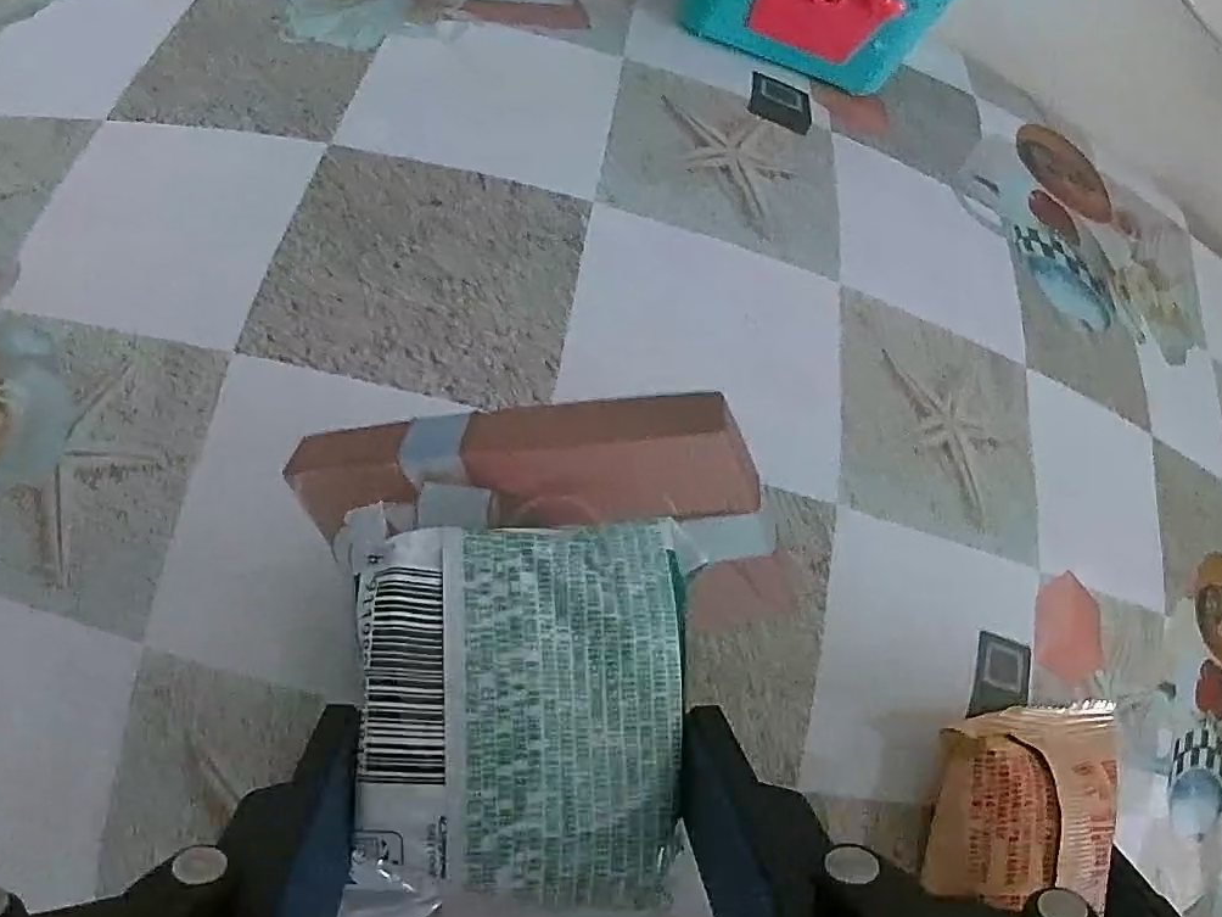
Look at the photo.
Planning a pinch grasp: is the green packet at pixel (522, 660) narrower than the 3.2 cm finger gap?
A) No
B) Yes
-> A
